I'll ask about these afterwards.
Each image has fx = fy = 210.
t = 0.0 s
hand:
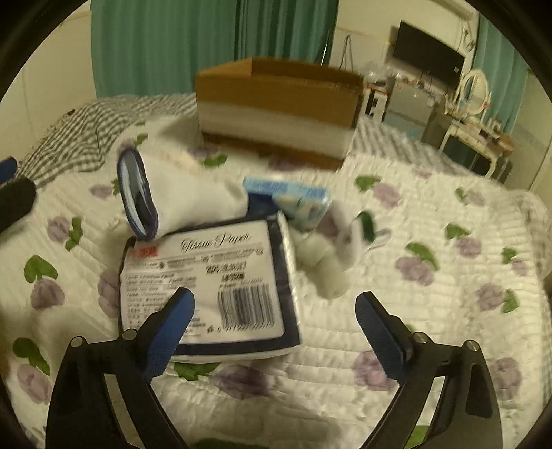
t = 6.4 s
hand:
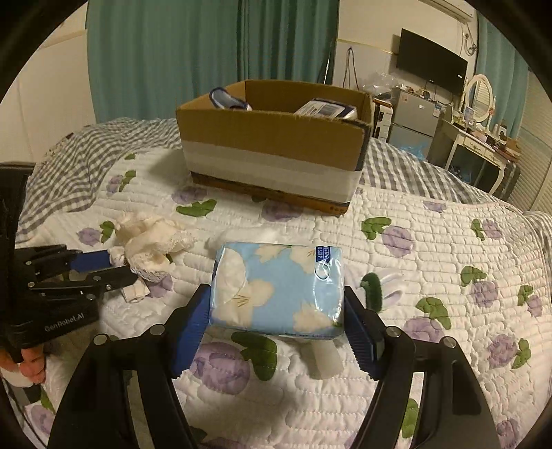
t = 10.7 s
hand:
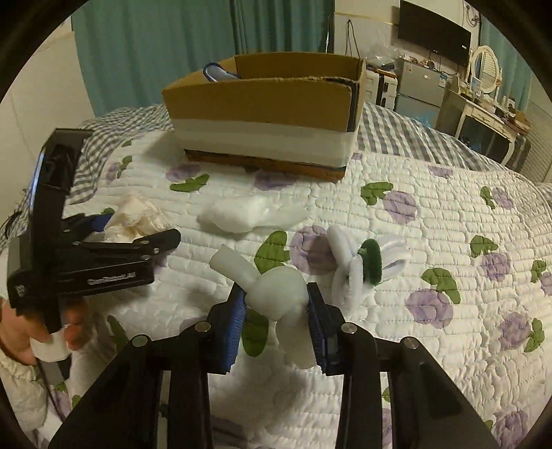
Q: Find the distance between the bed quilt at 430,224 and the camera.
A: 18.6cm.
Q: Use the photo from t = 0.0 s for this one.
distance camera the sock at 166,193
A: 10.5cm.
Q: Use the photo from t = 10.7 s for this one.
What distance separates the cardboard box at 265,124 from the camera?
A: 18.3cm.
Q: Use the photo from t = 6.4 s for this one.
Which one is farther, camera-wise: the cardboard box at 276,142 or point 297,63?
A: Point 297,63.
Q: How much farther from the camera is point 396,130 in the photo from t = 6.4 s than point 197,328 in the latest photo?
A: 127.0cm.
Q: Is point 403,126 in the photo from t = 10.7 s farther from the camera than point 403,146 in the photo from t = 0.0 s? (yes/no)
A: No.
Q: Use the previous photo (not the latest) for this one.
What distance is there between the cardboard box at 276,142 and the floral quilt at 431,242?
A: 22.2cm.
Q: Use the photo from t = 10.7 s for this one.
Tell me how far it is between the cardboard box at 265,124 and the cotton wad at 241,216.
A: 9.2cm.
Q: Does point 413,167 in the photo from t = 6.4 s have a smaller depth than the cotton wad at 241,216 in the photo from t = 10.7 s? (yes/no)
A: No.
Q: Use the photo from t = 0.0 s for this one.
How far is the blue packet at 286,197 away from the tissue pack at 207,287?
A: 9.2cm.
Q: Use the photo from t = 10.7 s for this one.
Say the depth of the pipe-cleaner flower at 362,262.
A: 14.2cm.
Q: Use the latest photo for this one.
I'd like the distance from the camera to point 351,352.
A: 6.4cm.
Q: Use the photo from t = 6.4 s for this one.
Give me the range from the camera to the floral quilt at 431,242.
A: 21.7cm.
